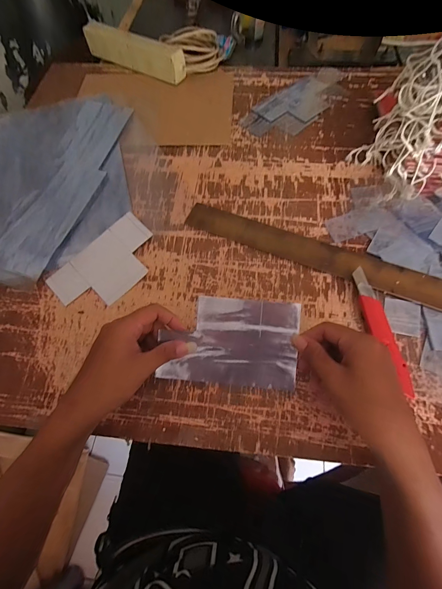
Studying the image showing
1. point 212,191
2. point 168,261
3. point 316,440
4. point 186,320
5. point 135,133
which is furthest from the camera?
point 135,133

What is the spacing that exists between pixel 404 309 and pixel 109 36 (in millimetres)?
845

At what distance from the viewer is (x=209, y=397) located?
361 millimetres

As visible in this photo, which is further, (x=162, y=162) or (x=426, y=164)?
(x=162, y=162)

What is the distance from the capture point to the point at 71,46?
119.6 cm

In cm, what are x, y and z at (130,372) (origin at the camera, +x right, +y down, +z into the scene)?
(-9.7, 8.4, 30.2)

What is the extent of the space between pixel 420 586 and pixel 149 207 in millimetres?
558

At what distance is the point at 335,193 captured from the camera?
1.595ft

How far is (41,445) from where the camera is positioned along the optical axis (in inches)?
10.65

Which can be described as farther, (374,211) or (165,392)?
(374,211)

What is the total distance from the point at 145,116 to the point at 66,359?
1.606 ft

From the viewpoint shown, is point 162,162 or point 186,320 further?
point 162,162

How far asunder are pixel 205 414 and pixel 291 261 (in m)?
0.251

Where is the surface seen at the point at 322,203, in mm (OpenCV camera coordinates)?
(171, -153, 477)

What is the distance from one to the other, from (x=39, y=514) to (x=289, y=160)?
61.5 cm

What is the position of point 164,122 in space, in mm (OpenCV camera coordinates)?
(-115, -349, 574)

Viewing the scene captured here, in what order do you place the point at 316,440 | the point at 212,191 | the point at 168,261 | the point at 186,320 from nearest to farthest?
the point at 316,440 < the point at 186,320 < the point at 168,261 < the point at 212,191

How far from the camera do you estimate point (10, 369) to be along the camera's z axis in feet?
1.268

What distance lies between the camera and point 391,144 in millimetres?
451

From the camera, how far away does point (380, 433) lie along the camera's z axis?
0.822 feet

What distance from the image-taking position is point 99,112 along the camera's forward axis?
0.573 metres

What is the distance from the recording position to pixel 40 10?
1051mm

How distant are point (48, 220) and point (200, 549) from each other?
20.43 inches
